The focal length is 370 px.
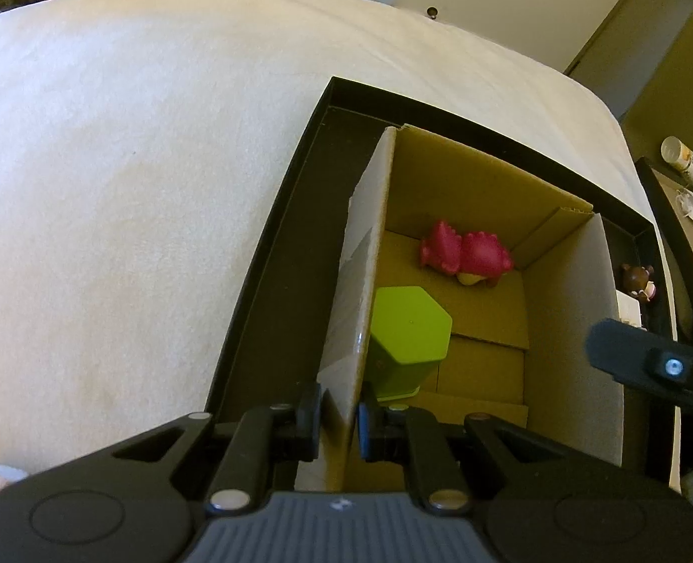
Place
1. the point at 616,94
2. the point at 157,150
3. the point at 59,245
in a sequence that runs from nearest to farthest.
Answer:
the point at 59,245 < the point at 157,150 < the point at 616,94

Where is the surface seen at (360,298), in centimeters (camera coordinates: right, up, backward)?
(0.6, -0.6, -14.8)

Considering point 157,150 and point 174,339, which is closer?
point 174,339

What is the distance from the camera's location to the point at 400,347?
180mm

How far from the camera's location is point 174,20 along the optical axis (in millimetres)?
340

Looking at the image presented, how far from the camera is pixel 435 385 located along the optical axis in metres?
0.22

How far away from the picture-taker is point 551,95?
1.387 ft

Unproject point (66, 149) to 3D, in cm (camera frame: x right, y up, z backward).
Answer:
(-24.5, 12.1, -24.7)

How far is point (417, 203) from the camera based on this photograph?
0.23m

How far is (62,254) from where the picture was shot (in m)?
0.21

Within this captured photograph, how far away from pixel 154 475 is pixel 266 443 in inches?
1.04

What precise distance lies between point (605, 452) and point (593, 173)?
0.35m

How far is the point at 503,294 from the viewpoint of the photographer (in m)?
0.26

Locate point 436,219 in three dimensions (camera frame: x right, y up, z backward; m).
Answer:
(0.060, 0.041, -0.241)

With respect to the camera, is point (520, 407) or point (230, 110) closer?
point (520, 407)

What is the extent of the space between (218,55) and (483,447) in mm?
403

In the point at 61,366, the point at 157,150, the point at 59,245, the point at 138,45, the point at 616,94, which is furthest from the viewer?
the point at 616,94

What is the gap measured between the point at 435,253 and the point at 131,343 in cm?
20.4

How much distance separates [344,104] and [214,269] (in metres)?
0.19

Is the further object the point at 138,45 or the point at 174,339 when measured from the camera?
the point at 138,45

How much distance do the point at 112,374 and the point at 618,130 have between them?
692mm

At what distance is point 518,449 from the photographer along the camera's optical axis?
76 mm

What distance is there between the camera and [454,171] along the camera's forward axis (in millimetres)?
205
